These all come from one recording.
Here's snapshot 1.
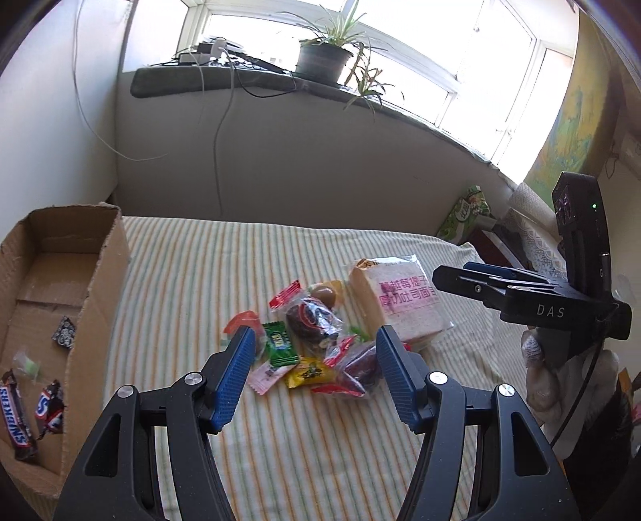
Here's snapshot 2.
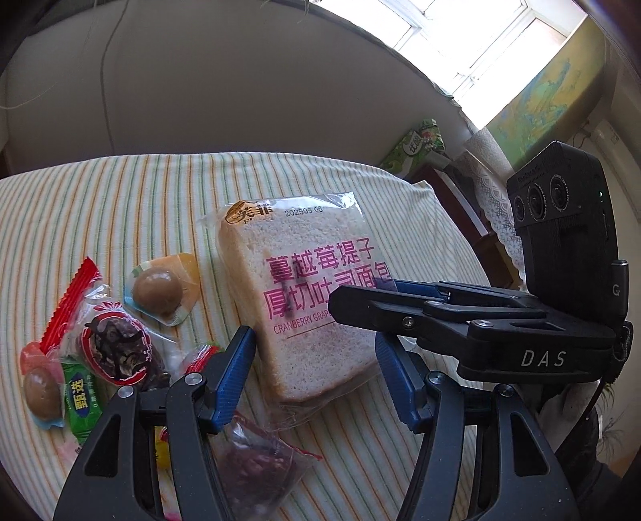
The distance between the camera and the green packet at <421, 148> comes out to 701 mm.
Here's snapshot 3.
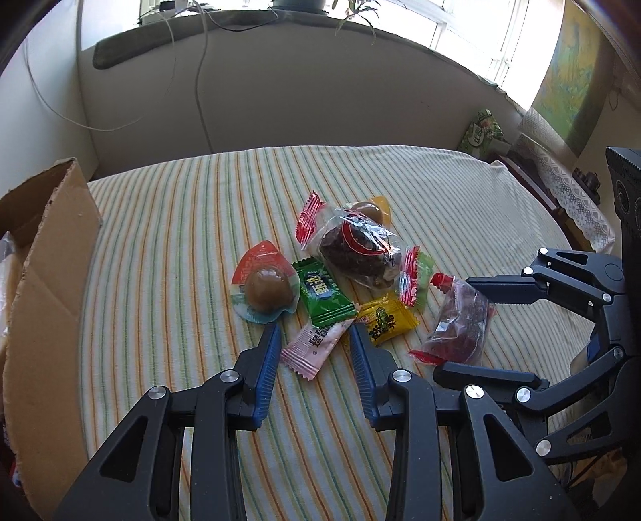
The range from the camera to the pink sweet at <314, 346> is 120 mm.
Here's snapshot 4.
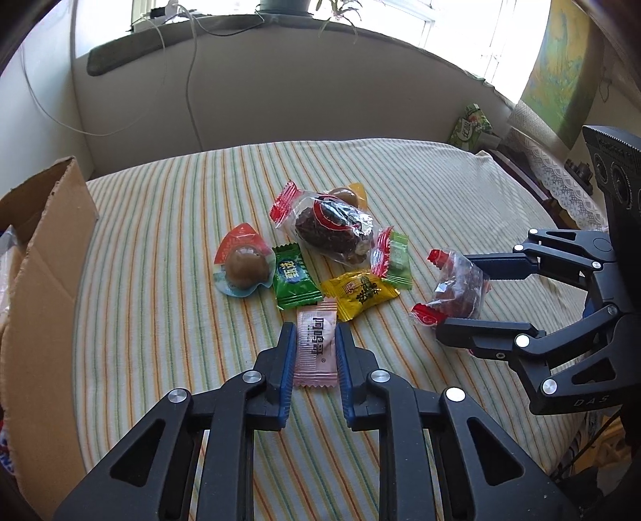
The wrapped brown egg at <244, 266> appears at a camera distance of 133 mm.
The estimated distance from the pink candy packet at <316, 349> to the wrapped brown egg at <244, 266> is 59 mm.
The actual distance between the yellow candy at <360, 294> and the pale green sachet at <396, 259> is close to 46 mm.
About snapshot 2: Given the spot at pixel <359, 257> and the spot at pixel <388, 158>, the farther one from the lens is the spot at pixel <388, 158>.
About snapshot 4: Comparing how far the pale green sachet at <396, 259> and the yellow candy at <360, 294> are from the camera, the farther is the pale green sachet.
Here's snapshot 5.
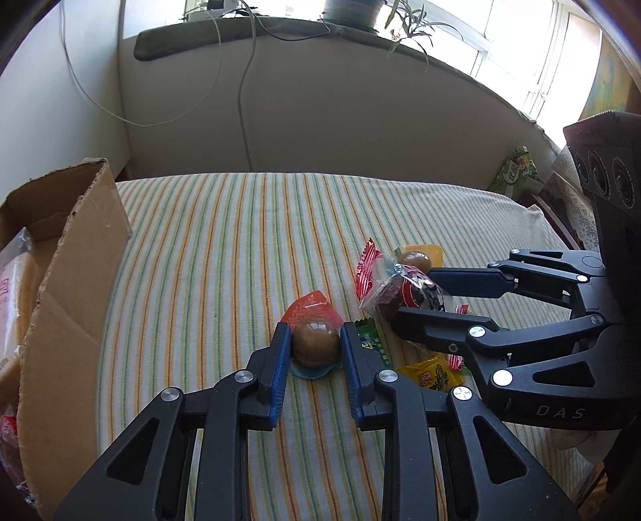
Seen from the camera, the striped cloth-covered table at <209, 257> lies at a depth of 151 mm.
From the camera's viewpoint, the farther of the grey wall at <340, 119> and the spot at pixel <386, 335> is the grey wall at <340, 119>.
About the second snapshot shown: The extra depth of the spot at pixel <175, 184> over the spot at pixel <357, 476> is 45 mm.
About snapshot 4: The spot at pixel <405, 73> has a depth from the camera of 511 mm.
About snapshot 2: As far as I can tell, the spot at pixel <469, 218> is 686 mm from the camera.
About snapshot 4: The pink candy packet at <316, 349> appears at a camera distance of 117 mm.
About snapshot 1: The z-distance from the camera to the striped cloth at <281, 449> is 143 mm.
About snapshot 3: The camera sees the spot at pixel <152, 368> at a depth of 100 mm.
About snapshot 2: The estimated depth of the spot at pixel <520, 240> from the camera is 811 mm.
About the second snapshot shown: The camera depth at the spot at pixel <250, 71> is 373 mm.
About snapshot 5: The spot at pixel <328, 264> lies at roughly 164 mm from the camera.
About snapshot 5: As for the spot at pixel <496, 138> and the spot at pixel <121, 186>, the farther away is the spot at pixel <496, 138>.
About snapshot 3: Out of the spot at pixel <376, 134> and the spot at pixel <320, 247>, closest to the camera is the spot at pixel <320, 247>.
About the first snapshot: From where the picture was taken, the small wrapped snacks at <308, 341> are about 207 mm away.
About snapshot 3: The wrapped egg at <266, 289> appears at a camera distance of 125 mm.
